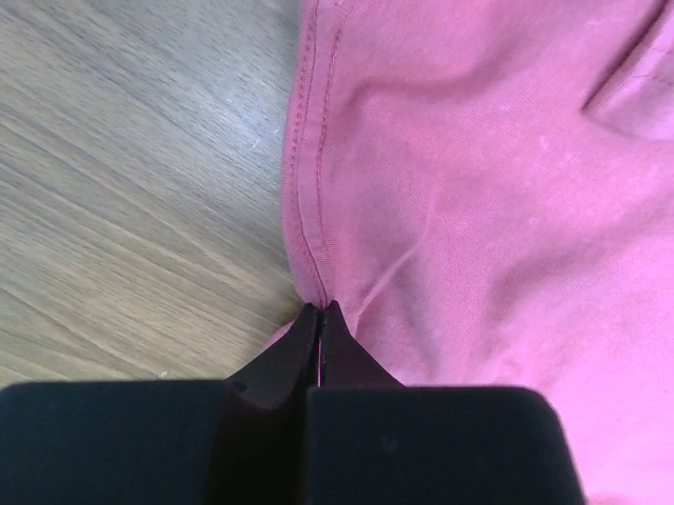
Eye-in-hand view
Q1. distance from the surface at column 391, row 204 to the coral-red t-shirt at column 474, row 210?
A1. 2.9 centimeters

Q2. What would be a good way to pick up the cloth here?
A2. Pinch the stitched edge and lift gently.

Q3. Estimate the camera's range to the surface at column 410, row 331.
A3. 16.8 centimeters

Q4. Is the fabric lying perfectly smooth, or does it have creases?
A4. It has some creases and soft folds.

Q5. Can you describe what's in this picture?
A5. A dark two-fingered gripper is at the stitched edge of a piece of pink fabric lying on a wood-grain surface.

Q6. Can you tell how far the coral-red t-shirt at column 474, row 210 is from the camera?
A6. 14.3 centimeters

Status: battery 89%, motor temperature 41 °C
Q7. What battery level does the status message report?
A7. The battery is at 89%.

